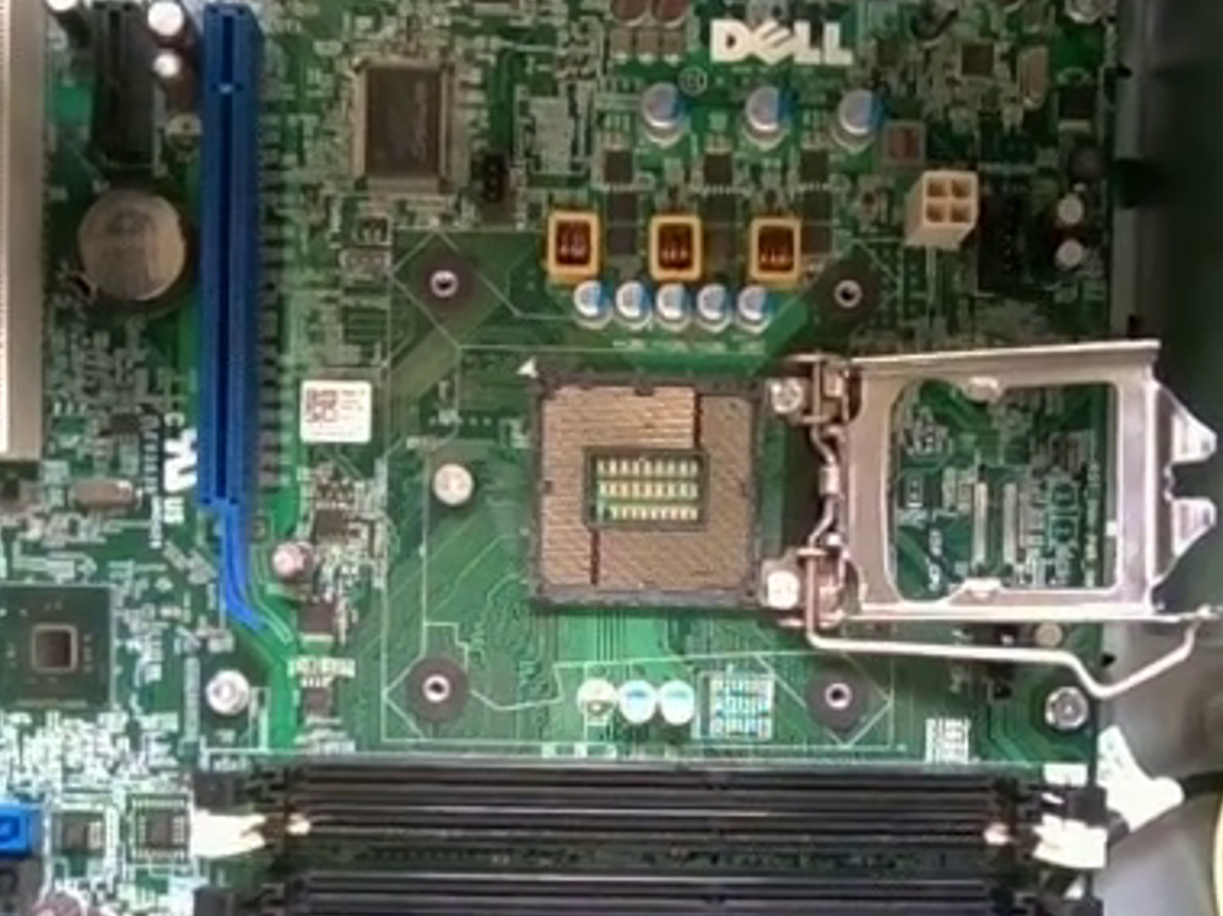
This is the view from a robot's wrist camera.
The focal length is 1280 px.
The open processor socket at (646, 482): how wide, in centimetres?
4.0
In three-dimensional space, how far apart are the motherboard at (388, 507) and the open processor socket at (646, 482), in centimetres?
4.9
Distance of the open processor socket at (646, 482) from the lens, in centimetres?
23.9
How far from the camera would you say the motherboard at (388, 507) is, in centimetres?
24.0
